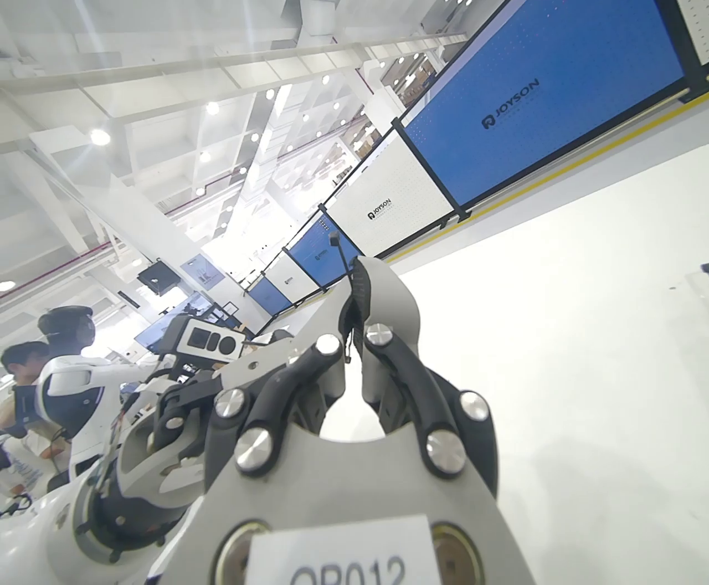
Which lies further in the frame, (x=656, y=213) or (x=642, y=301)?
(x=656, y=213)

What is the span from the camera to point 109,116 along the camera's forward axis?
2.429 m

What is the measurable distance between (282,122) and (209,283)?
3366 mm

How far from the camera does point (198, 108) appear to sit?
10.877ft

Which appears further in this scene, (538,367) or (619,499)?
(538,367)

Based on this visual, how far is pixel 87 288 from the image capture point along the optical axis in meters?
3.970

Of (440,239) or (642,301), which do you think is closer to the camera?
(642,301)

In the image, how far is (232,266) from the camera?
5.182 metres

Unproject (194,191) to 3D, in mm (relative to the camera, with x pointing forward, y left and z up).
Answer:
(4564, 3276, 1543)

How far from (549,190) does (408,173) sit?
1238 millimetres

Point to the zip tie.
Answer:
[344,265]

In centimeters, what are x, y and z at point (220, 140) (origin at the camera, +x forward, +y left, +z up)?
(405.5, 248.0, 222.1)

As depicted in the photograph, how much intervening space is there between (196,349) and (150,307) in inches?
194.16

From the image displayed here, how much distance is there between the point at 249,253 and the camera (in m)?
5.432

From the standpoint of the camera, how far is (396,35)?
5033 millimetres

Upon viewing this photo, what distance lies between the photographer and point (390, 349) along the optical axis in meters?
0.084

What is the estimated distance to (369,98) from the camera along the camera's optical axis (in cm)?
506.6

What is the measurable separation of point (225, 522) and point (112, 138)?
4.276 metres
